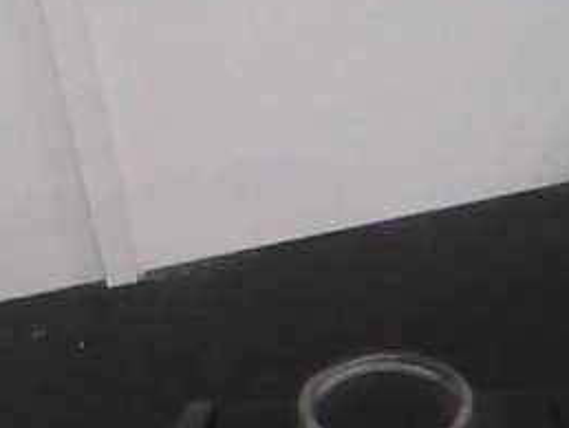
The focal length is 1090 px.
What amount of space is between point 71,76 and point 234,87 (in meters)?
0.119

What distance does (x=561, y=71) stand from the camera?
2.896 ft

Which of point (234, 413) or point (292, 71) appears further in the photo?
point (292, 71)

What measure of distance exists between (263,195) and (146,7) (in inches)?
7.06

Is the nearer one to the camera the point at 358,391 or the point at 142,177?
the point at 358,391

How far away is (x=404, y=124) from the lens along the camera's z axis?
875mm

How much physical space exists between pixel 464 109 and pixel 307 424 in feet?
2.626

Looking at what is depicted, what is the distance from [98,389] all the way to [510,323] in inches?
11.36

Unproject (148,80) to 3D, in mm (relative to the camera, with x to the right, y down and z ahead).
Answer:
(-99, -98, 813)

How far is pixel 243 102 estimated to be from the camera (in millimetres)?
836

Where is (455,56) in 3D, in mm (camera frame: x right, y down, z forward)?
(136, -125, 856)

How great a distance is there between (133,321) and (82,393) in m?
0.088

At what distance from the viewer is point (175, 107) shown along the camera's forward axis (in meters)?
0.827

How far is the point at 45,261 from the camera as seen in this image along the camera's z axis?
2.828 ft

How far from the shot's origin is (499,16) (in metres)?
0.849

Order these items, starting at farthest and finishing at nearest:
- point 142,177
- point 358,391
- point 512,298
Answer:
point 142,177 > point 512,298 > point 358,391

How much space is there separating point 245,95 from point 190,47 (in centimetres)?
5.7

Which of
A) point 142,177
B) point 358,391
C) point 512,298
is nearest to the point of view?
point 358,391

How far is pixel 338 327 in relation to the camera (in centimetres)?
78.2

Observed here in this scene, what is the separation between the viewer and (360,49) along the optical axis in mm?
837

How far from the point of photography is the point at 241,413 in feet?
0.388

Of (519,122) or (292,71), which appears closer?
(292,71)

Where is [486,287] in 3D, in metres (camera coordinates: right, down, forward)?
(0.151, 0.056, 0.803)
